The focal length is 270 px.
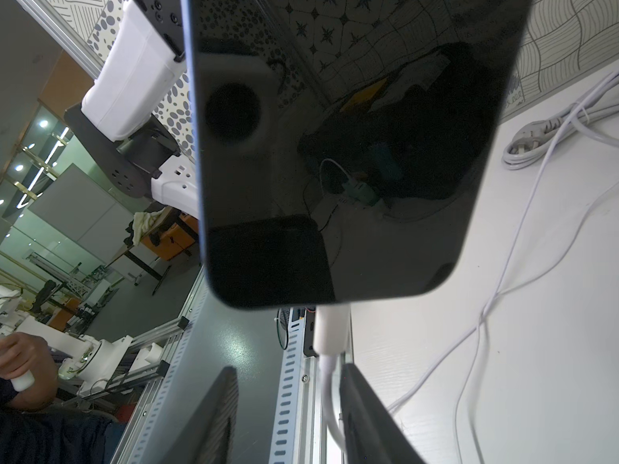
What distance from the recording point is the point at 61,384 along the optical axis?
2.459 ft

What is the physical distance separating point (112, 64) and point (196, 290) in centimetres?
71.6

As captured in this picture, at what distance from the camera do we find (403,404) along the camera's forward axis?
0.311 m

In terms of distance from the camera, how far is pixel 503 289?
327 mm

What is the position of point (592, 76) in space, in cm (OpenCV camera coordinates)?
(43.5, -22.4, 44.9)

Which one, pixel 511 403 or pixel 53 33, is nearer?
pixel 511 403

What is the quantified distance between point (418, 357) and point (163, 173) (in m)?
0.401

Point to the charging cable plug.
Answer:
(330, 329)

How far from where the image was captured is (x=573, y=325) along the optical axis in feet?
0.887

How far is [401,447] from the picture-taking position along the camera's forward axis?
6.5 centimetres

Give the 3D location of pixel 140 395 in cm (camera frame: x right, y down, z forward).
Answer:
(-45.1, 40.6, 68.0)

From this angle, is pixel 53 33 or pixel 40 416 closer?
pixel 53 33

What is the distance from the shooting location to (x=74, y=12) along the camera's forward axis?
49.2cm

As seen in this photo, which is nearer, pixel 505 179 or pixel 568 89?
pixel 505 179

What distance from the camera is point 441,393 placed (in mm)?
295

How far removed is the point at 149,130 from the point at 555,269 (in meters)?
0.526

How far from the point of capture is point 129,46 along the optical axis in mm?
231

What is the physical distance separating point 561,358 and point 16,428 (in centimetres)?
109.1
